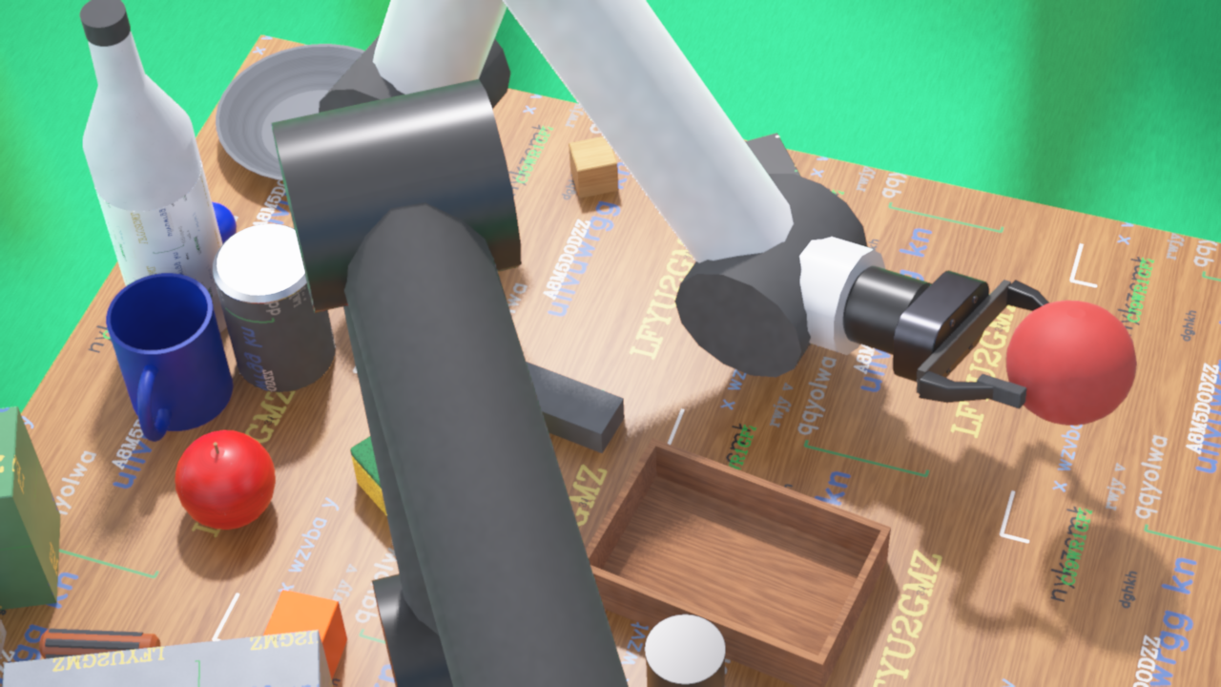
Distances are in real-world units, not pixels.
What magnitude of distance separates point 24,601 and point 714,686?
48.1 centimetres

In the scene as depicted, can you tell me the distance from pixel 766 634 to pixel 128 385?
0.492 metres

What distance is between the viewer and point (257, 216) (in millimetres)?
1739

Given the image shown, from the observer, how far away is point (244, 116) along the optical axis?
1.793 metres

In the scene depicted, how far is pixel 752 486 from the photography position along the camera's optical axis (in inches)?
59.69

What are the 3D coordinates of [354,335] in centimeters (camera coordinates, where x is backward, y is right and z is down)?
(-111.9, -13.0, -0.4)

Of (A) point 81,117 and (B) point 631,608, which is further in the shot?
(A) point 81,117

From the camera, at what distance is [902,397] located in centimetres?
160.3

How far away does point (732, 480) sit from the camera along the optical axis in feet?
4.995

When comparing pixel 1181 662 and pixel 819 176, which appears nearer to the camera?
pixel 1181 662

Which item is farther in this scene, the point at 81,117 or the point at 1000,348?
the point at 81,117

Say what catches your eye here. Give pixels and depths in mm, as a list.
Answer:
- block [577, 408]: 1578 mm
- cube [593, 167]: 1716 mm

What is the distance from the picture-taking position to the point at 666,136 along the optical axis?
1463mm

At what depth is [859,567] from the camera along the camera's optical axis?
1508mm

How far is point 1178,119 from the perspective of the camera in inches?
102.87

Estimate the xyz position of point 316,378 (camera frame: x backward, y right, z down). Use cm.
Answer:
(-162.3, -21.6, 2.6)

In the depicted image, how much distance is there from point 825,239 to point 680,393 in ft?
0.551

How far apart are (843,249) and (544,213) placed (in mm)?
304
